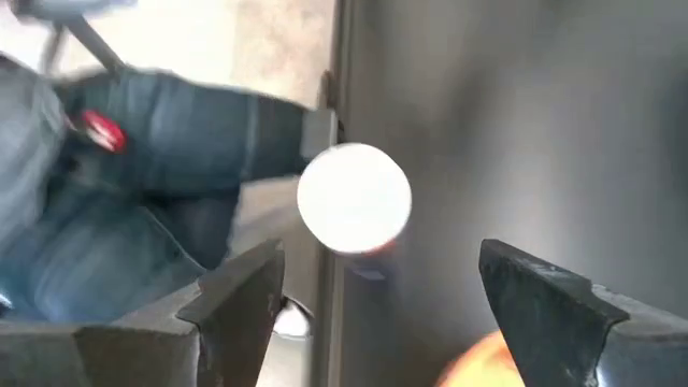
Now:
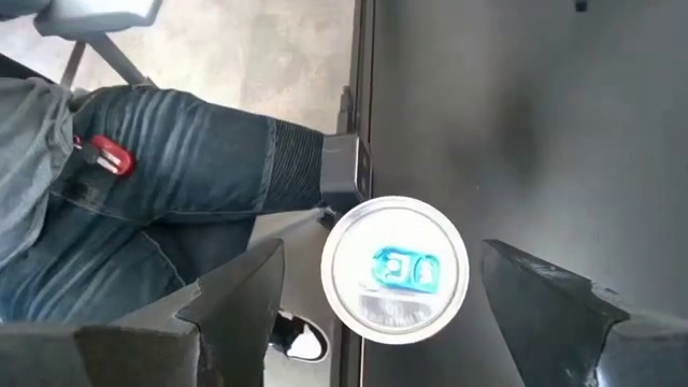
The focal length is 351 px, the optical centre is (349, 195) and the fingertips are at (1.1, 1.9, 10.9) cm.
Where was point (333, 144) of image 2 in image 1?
[312, 119]
